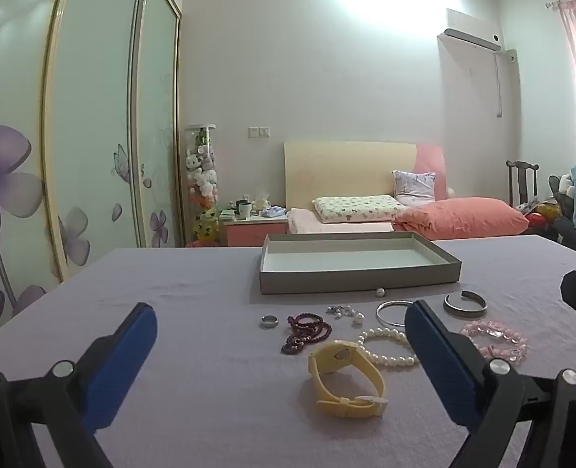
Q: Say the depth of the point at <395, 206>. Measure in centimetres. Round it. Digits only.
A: 209
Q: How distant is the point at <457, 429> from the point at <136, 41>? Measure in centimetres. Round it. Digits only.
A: 196
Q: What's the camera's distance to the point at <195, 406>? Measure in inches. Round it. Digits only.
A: 9
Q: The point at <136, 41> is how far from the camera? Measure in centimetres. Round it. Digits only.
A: 129
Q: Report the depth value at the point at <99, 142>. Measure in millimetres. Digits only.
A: 1113
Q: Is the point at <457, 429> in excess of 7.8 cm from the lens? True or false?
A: True
